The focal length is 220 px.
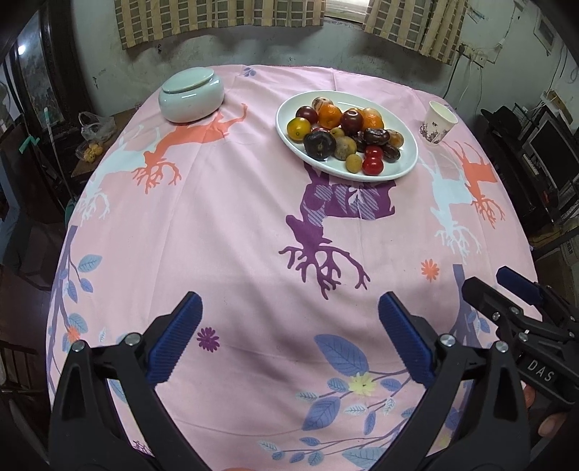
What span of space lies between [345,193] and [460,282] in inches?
8.74

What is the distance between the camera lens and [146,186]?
0.289m

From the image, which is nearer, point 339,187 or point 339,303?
point 339,303

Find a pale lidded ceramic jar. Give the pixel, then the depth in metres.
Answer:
[191,94], 0.320 metres

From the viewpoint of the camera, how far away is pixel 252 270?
247mm

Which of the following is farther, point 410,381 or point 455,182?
point 455,182

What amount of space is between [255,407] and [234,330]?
0.089m

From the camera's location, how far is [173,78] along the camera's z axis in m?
0.313

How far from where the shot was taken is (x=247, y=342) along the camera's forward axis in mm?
208

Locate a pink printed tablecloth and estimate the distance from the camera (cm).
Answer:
(235, 232), 26.7 cm

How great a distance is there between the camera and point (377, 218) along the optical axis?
29.1 cm

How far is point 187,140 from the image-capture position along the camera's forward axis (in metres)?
0.342

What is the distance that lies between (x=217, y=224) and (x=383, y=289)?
22.0 centimetres

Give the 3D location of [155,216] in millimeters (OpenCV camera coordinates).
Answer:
(-186, -19, 267)

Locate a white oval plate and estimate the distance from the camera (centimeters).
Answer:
(405, 165), 32.2 centimeters

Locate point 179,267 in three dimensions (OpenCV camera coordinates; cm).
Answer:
(-13.1, 4.4, 24.0)

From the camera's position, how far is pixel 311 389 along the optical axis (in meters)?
0.186

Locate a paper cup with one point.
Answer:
(436,123)

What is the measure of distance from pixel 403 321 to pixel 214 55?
115.8 centimetres

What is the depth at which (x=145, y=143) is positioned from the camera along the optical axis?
13.14 inches

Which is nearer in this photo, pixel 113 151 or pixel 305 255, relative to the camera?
pixel 305 255
